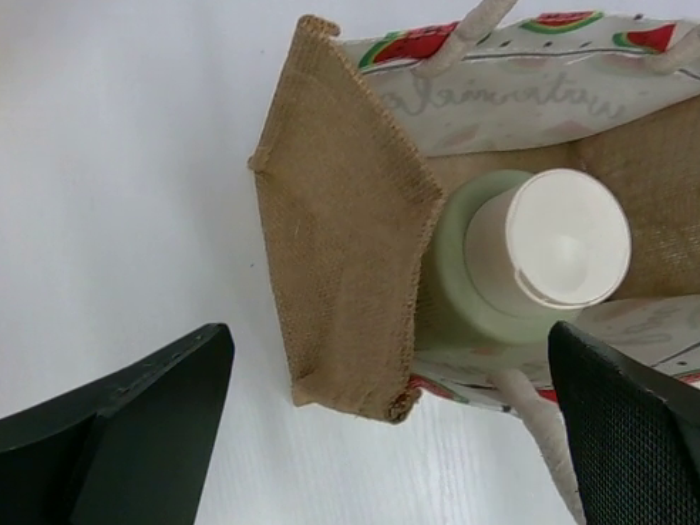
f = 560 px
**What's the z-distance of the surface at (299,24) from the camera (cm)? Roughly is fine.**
17

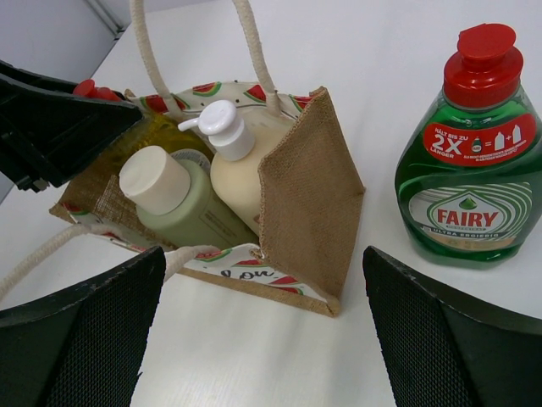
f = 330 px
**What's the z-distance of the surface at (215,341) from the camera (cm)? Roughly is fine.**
33

